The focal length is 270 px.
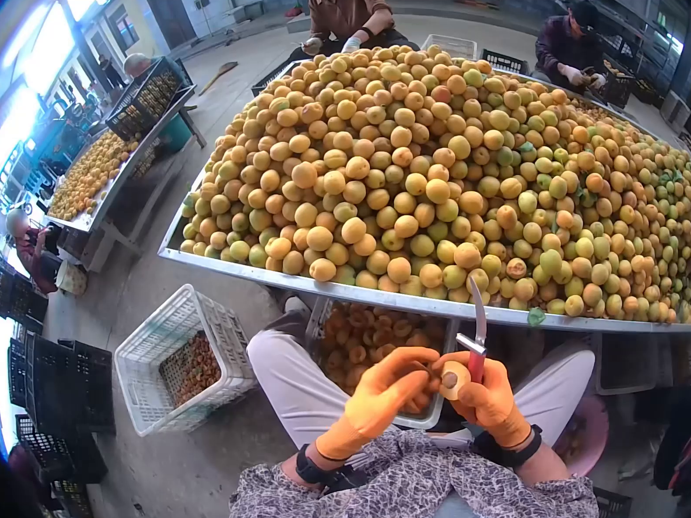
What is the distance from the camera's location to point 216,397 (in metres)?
0.681

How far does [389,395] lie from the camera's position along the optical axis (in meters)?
0.249

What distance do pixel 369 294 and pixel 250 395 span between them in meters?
0.656

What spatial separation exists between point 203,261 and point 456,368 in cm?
55.6

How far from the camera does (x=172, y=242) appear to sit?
655 mm

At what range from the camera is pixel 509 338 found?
26.18 inches

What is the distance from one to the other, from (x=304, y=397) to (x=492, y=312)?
14.51 inches

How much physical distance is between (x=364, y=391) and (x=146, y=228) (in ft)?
4.887

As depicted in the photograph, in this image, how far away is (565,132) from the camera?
42.5cm

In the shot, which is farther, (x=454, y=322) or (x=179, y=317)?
(x=179, y=317)

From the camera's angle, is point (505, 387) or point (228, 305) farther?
point (228, 305)

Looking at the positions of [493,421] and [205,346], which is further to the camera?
[205,346]

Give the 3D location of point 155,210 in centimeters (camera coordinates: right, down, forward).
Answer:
(-110.7, -27.7, 124.9)

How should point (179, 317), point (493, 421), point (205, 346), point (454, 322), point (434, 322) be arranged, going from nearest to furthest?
point (493, 421) → point (454, 322) → point (434, 322) → point (179, 317) → point (205, 346)

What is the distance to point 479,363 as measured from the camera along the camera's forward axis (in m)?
0.244

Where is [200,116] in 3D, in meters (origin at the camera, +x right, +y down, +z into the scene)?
(-1.163, -1.111, 1.670)

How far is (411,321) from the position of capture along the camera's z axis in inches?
26.57

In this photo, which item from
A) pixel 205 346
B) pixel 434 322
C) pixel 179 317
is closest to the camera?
pixel 434 322

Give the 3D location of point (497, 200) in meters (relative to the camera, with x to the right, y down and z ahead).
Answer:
(0.323, -0.126, 0.500)

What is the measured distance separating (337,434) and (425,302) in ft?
0.885

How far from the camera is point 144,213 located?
1.203 m

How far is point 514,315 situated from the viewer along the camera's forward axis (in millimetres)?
398

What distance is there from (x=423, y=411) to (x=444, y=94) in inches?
28.35
